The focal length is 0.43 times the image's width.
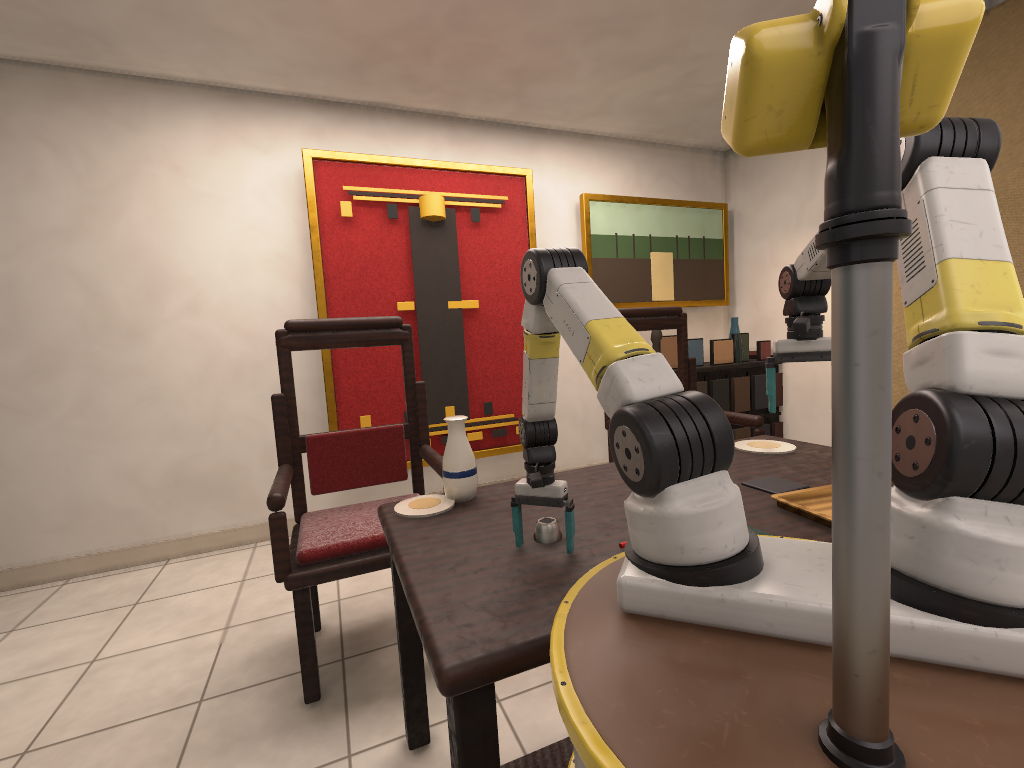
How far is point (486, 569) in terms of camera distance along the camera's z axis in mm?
987

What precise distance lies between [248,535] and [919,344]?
11.909ft

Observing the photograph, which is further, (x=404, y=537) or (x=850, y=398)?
(x=404, y=537)

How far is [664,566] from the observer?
1.846 feet

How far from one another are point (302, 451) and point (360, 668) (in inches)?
36.56

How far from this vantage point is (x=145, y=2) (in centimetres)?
223.5

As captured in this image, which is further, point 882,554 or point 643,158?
point 643,158

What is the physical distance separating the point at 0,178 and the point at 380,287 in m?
2.10

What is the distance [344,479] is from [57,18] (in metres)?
2.71

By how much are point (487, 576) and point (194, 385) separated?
2885 mm

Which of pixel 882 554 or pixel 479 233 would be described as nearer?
pixel 882 554

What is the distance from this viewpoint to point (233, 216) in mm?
3024

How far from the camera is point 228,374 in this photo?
3.06 meters

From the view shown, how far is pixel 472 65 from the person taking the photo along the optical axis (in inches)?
114.16

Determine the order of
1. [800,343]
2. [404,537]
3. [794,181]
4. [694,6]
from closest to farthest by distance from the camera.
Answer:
[800,343], [404,537], [694,6], [794,181]

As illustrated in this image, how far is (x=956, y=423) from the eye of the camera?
45.1cm

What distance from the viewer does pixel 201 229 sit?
2.96 meters

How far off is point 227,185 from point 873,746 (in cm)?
373.4

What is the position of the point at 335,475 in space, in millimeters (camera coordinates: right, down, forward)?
(-812, 421, 2130)

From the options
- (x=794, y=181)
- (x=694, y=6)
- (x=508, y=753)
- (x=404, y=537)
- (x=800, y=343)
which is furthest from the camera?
(x=794, y=181)

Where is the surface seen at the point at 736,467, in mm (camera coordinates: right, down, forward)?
(778, 289, 1605)

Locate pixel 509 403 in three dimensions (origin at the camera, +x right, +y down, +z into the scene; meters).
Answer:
(-0.020, 0.154, 3.649)

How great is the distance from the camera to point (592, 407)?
4.14 meters
